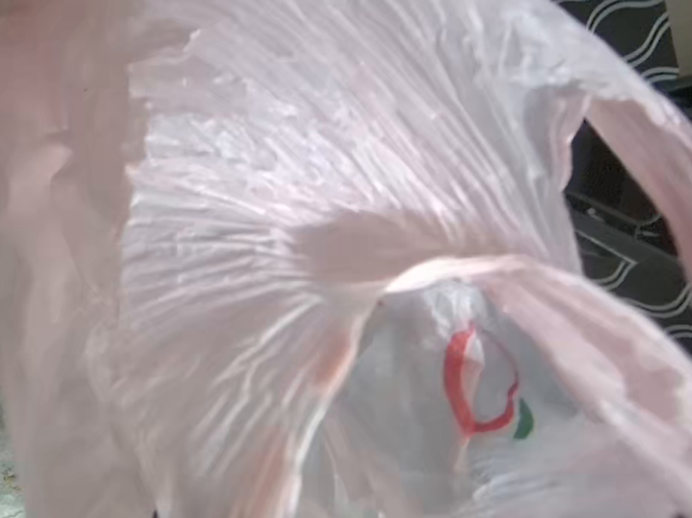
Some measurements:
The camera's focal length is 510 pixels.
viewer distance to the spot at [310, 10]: 4.0 inches.
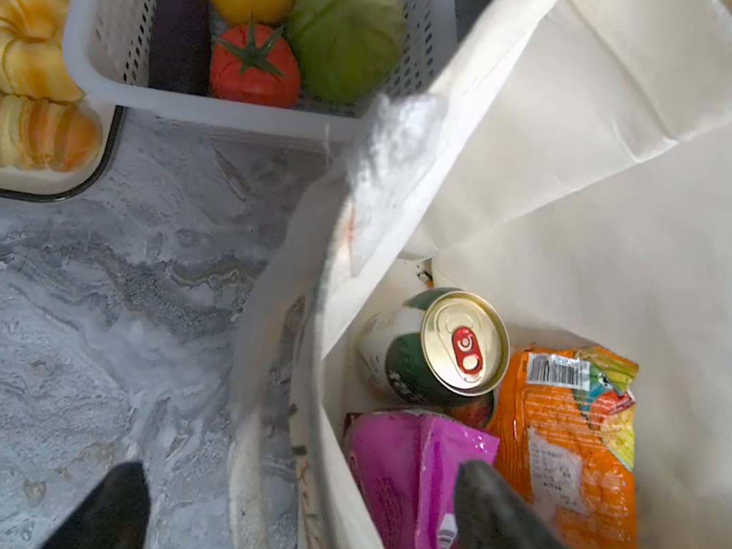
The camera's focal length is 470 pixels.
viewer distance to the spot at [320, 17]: 13.3 inches.
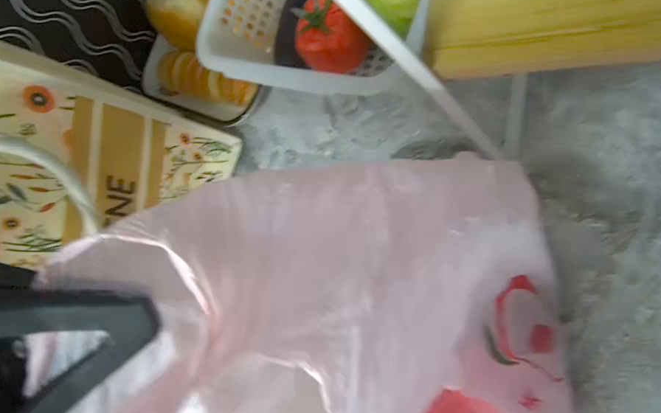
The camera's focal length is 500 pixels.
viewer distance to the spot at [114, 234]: 6.7 inches.
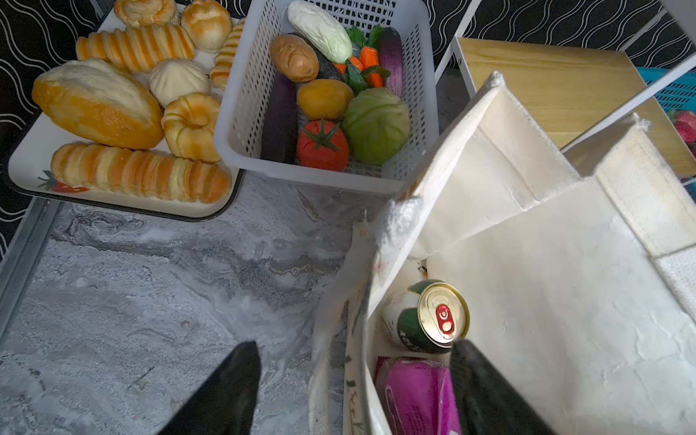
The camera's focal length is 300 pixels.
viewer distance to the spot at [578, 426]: 10.0 inches.
